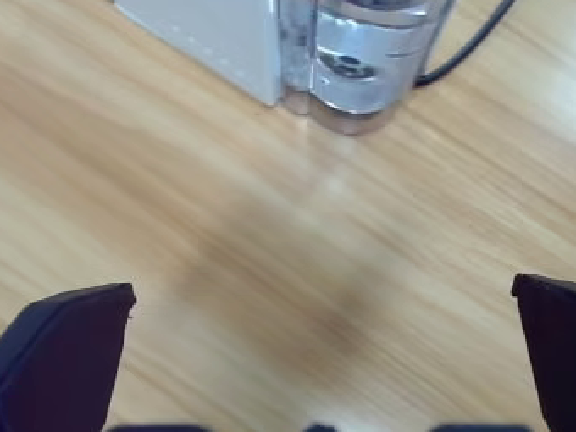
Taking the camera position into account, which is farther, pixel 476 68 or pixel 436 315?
pixel 476 68

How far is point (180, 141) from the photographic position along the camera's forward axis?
0.333 metres

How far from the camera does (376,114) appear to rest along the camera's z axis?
1.038 feet

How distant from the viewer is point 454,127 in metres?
0.336

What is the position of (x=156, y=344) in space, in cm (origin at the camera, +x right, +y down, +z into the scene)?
(-7.7, 7.4, 28.9)

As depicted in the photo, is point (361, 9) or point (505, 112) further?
point (505, 112)

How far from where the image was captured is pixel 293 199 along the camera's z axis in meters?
0.320

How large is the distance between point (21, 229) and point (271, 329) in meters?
0.161

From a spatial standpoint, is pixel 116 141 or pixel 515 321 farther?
pixel 116 141

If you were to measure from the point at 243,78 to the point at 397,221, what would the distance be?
127 millimetres

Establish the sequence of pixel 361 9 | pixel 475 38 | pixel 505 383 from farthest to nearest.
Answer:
pixel 475 38 > pixel 505 383 > pixel 361 9

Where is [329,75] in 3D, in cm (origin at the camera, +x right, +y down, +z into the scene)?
(2.3, -7.4, 28.8)

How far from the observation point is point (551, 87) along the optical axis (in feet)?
1.133

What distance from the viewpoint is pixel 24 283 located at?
30.2cm

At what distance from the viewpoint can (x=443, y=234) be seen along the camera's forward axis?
1.021ft

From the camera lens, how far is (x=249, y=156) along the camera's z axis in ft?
1.081

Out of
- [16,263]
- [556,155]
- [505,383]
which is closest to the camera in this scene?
[505,383]

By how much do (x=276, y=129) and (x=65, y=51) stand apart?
0.474 ft

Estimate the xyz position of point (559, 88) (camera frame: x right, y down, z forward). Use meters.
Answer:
(0.181, -0.084, 0.345)

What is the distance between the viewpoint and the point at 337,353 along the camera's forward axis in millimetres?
286

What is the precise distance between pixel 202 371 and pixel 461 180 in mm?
200

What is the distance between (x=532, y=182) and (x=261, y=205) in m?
0.173
